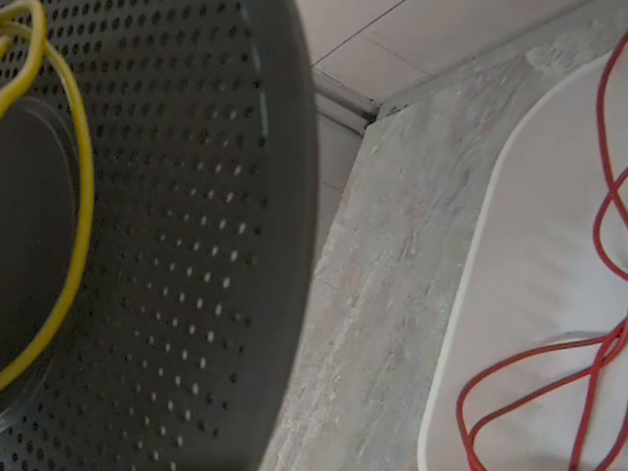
### What's the camera depth reading for the spot at pixel <183, 350>? (in cm)
11.7

### is the spot at pixel <283, 334> closer than 24 cm to the camera
Yes.

### How far away does the spot at pixel <181, 144> sit from the point where this was shot? (in cm)
12.8

### Which is closer to where the photo was taken from, the spot at pixel <618, 282> or the spot at pixel <115, 243>?
spot at pixel <115, 243>

### How far is the spot at pixel <240, 41> located from the spot at pixel <181, 144>? (in cm)
2.0

